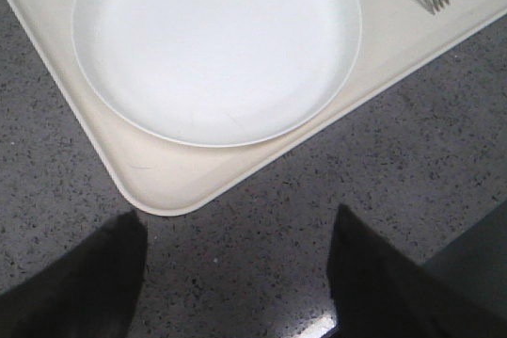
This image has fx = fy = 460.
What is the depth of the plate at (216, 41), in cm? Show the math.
Physical size: about 18.2 cm
Edge pixels: (72, 42), (359, 42)
Size in the image = 359 - 72 = 287 px
Distance from the camera = focal length * physical size / size in the image = 460 * 18.2 / 287 = 29.2 cm
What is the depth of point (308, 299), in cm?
25.2
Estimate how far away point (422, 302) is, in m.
0.08
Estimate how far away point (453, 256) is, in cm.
26.2
